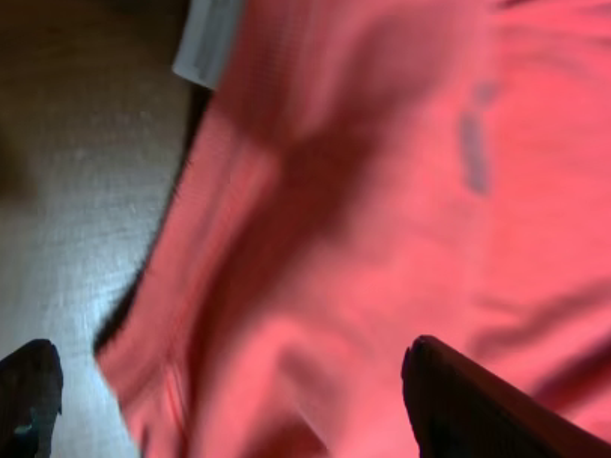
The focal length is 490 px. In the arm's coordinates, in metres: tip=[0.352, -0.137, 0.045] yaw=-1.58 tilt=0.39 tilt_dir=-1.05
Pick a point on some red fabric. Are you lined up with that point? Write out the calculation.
Red fabric: pixel (446, 183)
Where the gripper would land: (173, 265)
Error right in the picture ≈ 0.093 m
Error up in the picture ≈ 0.018 m
Picture right, in the arm's axes = (cos(yaw), sin(yaw)) = (cos(-1.58), sin(-1.58)) = (-0.009, -1.000)
Picture up, in the arm's axes = (-sin(yaw), cos(yaw)) = (1.000, -0.009)
Move = error right * picture right + error up * picture up = 0.093 * (-0.009, -1.000) + 0.018 * (1.000, -0.009) = (0.017, -0.093) m
Target = tip + move = (0.352, -0.137) + (0.017, -0.093) = (0.369, -0.230) m
Distance to move = sqrt(0.017^2 + (-0.093)^2) = 0.095 m
Lined up (within 0.02 m)? 0.095 >= 0.02, so no
